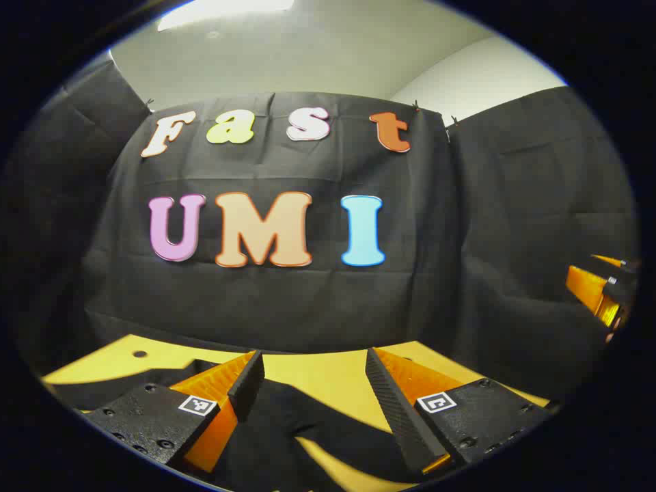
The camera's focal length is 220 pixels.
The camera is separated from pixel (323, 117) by eight hundred one millimetres.
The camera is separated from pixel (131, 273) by six hundred forty-three millimetres.
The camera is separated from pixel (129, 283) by six hundred thirty-four millimetres.
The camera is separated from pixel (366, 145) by seven hundred ninety millimetres.
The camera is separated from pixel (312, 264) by seven hundred forty-seven millimetres.
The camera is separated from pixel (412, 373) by one hundred millimetres.
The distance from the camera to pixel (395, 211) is seven hundred eighty-six millimetres.
